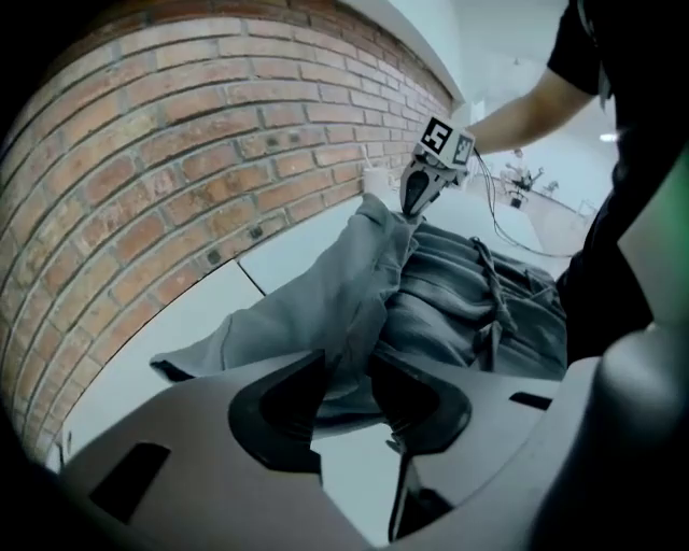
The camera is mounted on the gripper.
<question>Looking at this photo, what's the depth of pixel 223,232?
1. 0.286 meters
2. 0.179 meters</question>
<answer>1</answer>
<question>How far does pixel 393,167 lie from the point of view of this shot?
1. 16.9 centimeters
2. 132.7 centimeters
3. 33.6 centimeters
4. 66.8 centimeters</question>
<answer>4</answer>
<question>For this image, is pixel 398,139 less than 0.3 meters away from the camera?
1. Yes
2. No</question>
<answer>2</answer>
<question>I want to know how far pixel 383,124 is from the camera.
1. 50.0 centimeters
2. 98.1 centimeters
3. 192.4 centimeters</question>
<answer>1</answer>
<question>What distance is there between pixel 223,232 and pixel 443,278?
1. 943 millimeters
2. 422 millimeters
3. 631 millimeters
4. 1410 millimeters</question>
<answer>2</answer>
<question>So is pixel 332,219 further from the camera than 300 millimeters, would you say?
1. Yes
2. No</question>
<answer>1</answer>
